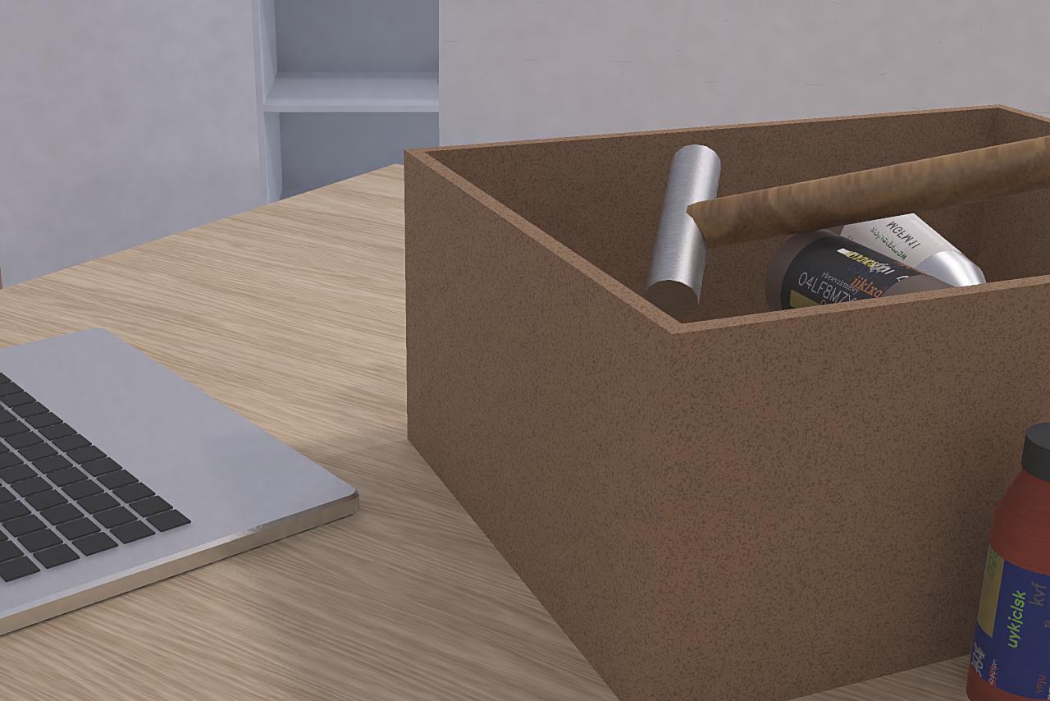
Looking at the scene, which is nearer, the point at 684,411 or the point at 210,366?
the point at 684,411

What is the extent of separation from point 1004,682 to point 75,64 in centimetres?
268.9

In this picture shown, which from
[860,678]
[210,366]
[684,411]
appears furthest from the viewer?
[210,366]

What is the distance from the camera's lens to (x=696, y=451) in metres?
0.52

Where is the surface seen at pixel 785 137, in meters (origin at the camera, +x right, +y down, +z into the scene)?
(0.154, -0.126, 0.840)

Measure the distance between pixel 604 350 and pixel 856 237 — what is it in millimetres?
299

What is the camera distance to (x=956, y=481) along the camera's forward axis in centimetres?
58.1

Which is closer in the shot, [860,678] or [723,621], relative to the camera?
[723,621]

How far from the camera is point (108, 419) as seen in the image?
2.652ft

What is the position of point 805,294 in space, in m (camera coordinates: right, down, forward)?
(0.136, -0.027, 0.688)

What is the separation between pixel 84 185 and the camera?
3.00 metres

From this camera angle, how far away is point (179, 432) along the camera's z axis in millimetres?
793

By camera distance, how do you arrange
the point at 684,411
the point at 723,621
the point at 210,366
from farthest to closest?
the point at 210,366 → the point at 723,621 → the point at 684,411

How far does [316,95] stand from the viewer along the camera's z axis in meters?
2.05

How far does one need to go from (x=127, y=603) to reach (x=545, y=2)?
0.90m

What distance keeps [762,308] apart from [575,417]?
318 mm

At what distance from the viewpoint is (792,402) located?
1.750ft

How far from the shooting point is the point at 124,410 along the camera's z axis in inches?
32.26

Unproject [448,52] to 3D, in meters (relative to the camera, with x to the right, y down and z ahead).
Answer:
(-0.080, -0.310, 1.475)

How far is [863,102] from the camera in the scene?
4.118ft

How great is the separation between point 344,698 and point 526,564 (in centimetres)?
11.9

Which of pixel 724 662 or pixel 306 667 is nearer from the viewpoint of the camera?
pixel 724 662

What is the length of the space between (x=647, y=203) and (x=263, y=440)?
256 millimetres
